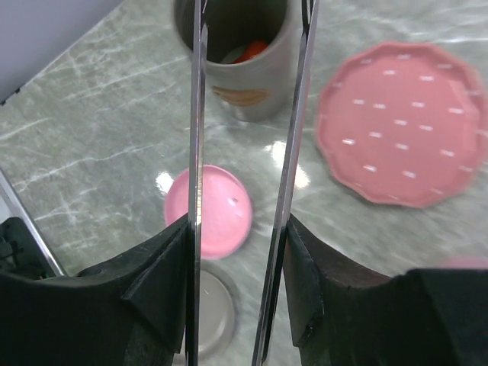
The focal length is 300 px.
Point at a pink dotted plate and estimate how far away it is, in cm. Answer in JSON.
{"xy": [400, 133], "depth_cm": 35.6}
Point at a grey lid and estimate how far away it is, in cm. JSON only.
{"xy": [217, 314], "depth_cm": 37.1}
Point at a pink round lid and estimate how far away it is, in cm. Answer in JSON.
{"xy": [226, 205], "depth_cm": 37.4}
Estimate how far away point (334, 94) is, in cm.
37.0
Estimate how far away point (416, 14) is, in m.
0.376
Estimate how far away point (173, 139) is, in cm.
40.3
